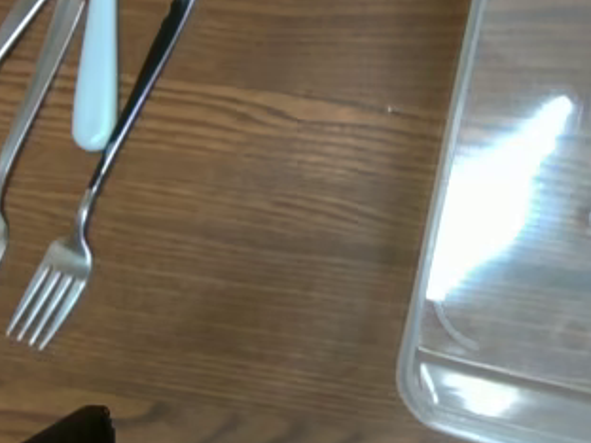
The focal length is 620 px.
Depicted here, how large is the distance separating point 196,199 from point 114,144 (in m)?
0.050

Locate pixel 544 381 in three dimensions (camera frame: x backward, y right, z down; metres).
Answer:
(-0.290, 0.122, 0.079)

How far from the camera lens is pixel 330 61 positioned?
0.313 metres

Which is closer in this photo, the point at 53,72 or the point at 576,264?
the point at 576,264

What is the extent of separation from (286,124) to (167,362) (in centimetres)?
13.2

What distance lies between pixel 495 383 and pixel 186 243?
167mm

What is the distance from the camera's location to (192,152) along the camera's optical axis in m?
0.317

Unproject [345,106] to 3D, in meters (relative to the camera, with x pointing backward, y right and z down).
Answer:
(-0.311, 0.026, -0.058)

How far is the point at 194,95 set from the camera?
319mm

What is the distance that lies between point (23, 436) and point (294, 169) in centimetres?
18.6

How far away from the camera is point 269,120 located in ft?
1.032

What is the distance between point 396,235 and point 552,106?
4.05 inches

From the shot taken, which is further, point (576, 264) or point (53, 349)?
point (53, 349)

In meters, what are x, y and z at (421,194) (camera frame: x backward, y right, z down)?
(-0.304, 0.063, -0.014)

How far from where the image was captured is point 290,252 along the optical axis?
0.308 m

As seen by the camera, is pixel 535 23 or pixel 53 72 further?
pixel 53 72

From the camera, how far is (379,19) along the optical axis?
31.2cm

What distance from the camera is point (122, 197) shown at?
31.9cm

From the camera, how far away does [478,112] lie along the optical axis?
0.996ft

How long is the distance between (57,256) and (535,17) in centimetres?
27.0

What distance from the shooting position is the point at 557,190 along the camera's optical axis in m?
0.297
